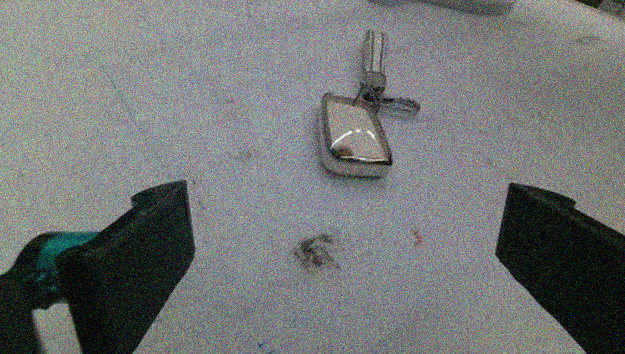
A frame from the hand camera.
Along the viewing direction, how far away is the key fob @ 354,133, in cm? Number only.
19.6
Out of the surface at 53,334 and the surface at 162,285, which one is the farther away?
surface at 53,334
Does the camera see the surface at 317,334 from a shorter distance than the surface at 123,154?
Yes
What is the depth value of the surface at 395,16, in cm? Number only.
37.1
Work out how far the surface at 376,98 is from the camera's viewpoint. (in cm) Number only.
23.6
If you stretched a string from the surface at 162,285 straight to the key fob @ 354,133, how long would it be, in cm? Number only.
14.5
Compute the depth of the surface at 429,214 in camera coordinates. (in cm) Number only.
18.1
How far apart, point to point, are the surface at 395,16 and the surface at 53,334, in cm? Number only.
40.1
